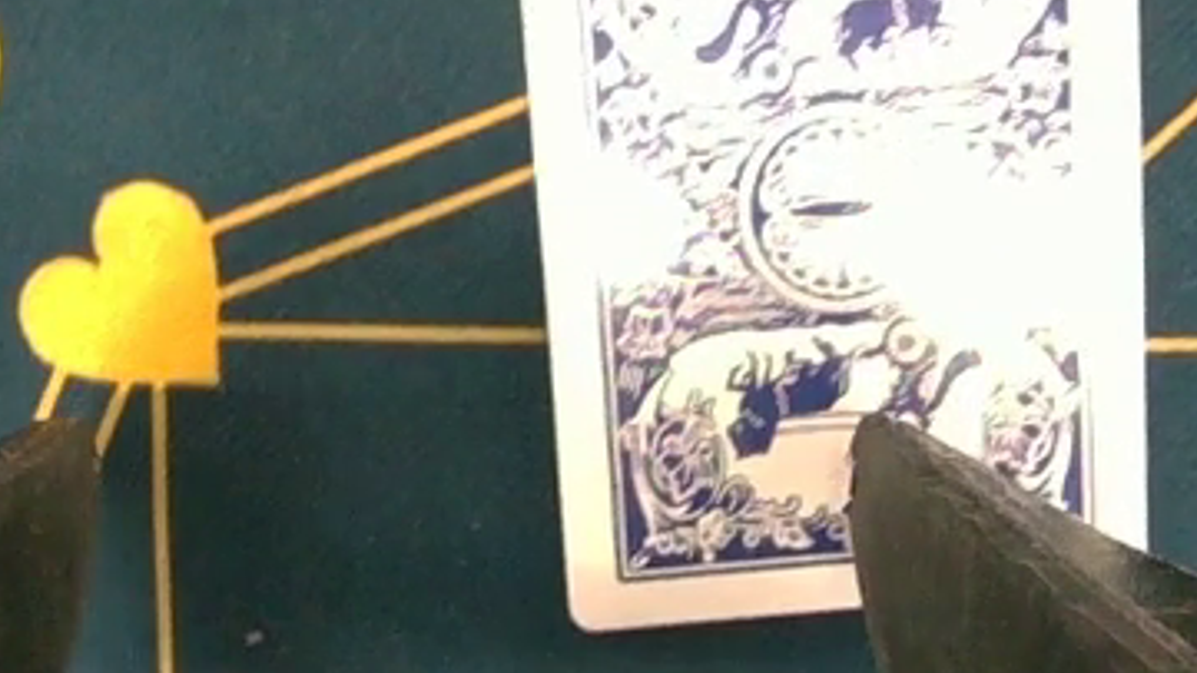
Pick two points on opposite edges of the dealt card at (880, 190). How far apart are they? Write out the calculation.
Physical size: about 6.4 cm
Opposite edges: (537, 216), (1139, 172)
Size in pixels = sqrt((1139 - 537)^2 + (216 - 172)^2) = 604 px
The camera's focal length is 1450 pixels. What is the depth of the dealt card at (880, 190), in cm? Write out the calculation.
Distance = focal length * physical size / size in pixels = 1450 * 6.4 / 604 = 15.4 cm
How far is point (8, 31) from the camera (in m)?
0.153
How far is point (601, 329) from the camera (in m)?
0.155
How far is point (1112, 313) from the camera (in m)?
0.154
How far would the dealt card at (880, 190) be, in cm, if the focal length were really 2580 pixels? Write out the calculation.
Distance = focal length * physical size / size in pixels = 2580 * 6.4 / 604 = 27.3 cm
